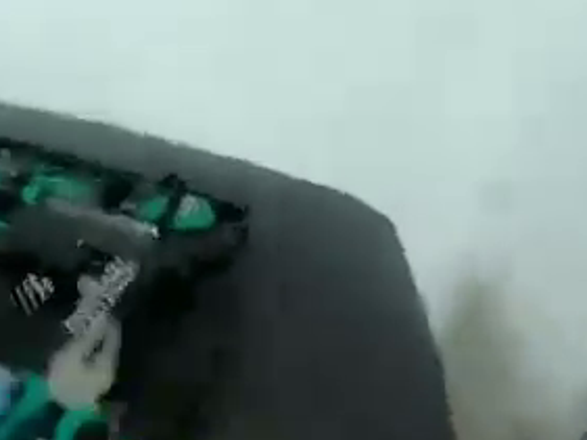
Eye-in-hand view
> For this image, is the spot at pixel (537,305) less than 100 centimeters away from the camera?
yes
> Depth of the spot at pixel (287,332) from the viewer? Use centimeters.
30.0
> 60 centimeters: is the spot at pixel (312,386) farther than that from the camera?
no
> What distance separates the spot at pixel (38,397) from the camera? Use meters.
0.157
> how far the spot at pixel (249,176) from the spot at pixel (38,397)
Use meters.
0.418
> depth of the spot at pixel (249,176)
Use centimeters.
55.0
